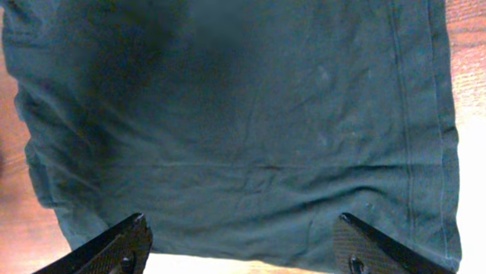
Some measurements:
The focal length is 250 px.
In the approach direction, what's the distance between the fingertips and the garment at 240,118?
A) 17.2 cm B) 26.4 cm
Answer: A) 17.2 cm
